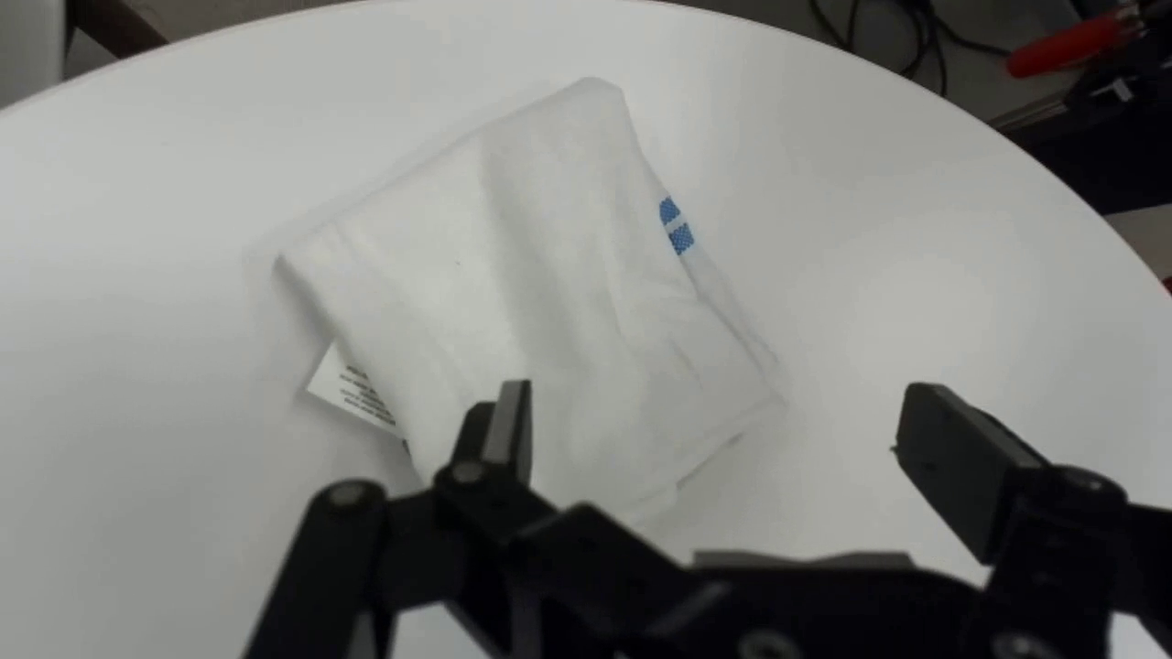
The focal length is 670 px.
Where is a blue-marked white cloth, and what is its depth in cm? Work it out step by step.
Pixel: (515, 266)
Edge pixels: (436, 156), (655, 509)
Apparent span = sqrt((655 - 436)^2 + (509 - 156)^2) = 415 px
True span ≈ 19.1 cm
Depth = focal length * true span / apparent span = 670 * 19.1 / 415 = 30.8 cm
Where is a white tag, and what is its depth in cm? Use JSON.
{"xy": [340, 385], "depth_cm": 28.9}
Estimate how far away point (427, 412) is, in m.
0.290
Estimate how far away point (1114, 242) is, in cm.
38.5
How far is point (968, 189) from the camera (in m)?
0.365
